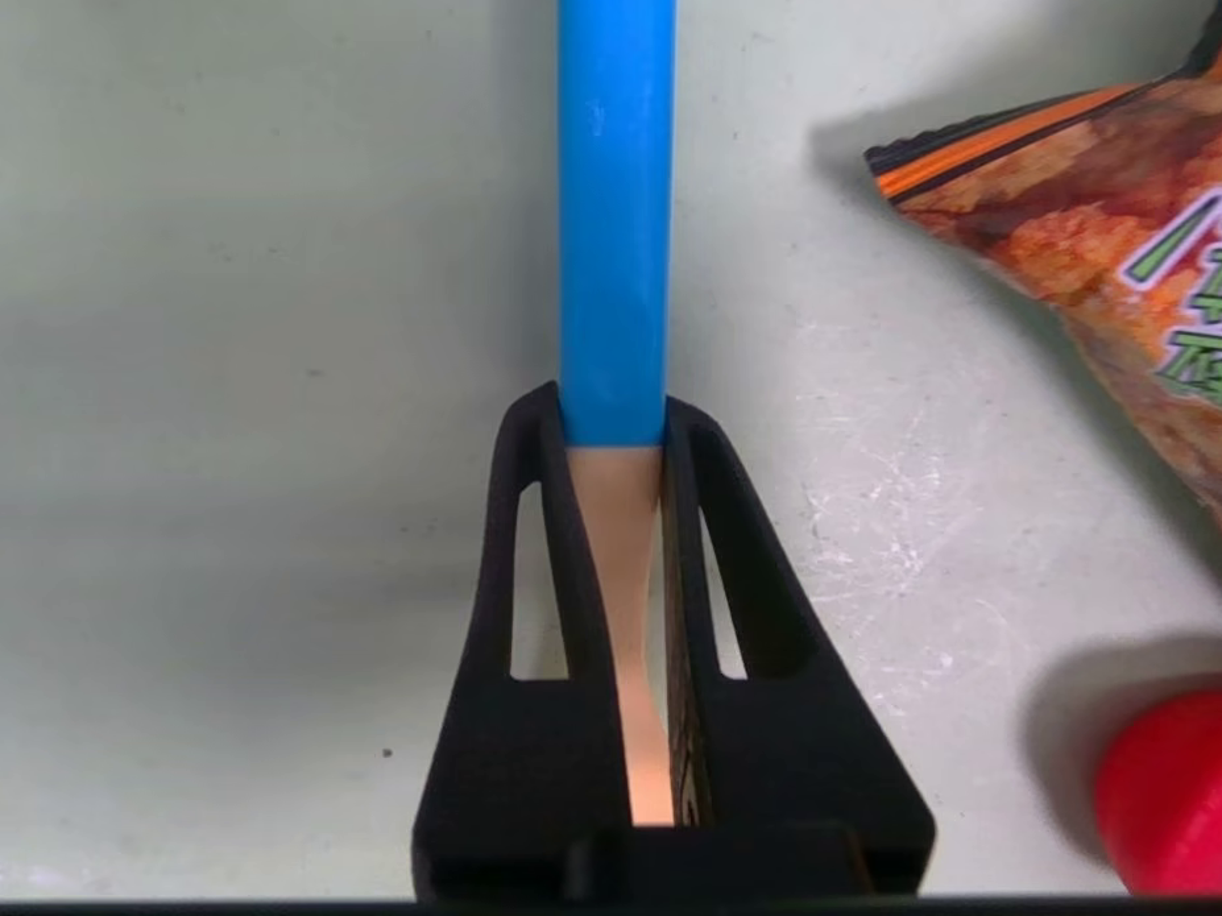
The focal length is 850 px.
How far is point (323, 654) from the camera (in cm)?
13.8
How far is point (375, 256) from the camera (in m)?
0.124
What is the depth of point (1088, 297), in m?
0.098
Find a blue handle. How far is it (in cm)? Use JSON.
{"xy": [611, 373], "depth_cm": 13.2}
